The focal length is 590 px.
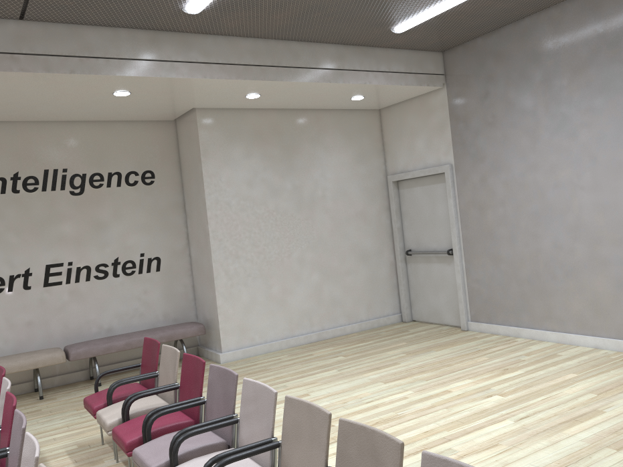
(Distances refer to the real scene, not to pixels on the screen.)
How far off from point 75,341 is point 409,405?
4.76 m

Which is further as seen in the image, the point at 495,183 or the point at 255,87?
the point at 495,183

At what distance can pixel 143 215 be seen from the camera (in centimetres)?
853

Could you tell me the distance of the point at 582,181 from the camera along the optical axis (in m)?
6.81

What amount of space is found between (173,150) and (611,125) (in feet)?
19.0

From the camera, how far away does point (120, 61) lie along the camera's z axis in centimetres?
607

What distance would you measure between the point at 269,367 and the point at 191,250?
7.40ft

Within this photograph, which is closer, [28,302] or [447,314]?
[28,302]

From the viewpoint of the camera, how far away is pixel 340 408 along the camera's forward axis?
5692mm

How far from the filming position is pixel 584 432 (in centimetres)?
452

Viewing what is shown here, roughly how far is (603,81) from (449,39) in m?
2.14

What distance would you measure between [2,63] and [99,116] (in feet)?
7.96

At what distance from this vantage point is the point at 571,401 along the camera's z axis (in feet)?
17.2

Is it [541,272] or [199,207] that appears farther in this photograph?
[199,207]

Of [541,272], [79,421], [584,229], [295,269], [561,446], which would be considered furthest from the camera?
[295,269]

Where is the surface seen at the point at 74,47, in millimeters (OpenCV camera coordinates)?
(-2346, -1846, 5840)

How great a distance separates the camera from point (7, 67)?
5.52m

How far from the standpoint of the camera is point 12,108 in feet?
22.9

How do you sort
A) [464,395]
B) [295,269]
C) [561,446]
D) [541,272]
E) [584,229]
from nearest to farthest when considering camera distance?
[561,446]
[464,395]
[584,229]
[541,272]
[295,269]

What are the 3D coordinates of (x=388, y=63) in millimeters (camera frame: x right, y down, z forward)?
(1029, -2278, 7911)

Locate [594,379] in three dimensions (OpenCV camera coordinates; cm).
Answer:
(273, 141, 577)

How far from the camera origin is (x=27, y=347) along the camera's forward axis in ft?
25.2

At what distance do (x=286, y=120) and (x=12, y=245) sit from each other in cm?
413
